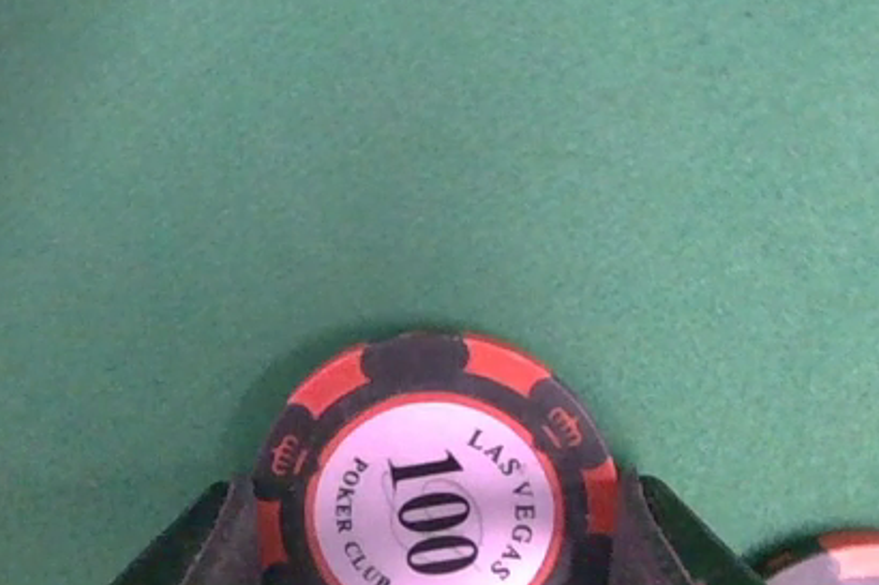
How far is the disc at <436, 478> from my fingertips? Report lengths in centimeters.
1.0cm
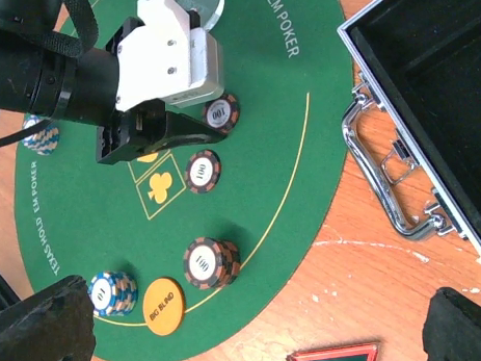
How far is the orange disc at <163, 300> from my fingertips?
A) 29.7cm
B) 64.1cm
A)
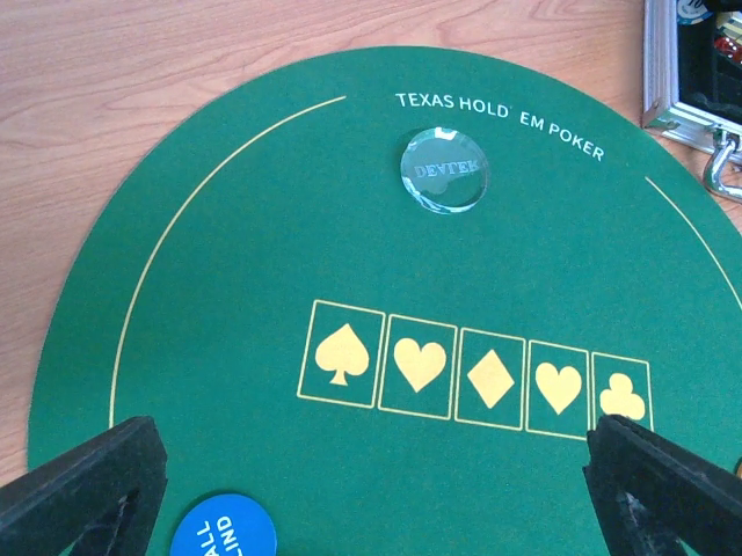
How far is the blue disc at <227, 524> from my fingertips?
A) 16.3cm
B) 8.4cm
A)
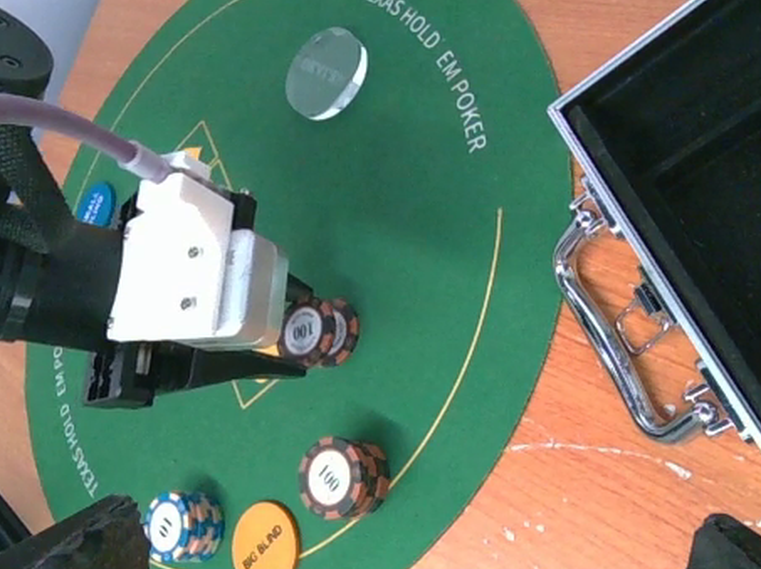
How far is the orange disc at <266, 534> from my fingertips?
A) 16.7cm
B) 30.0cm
B)
